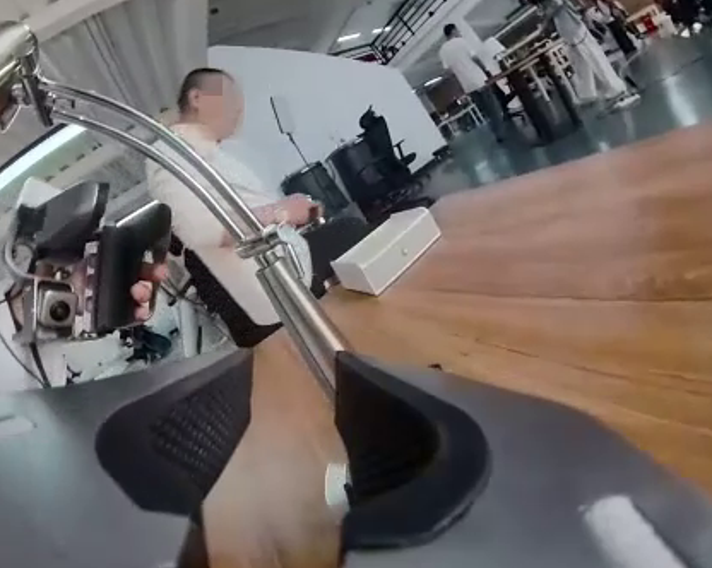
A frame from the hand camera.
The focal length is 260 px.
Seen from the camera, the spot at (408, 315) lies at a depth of 46.8 cm.
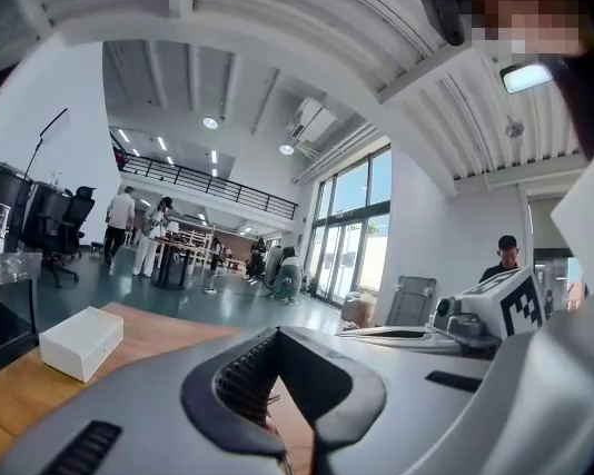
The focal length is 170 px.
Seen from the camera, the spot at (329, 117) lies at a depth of 440.0 cm.
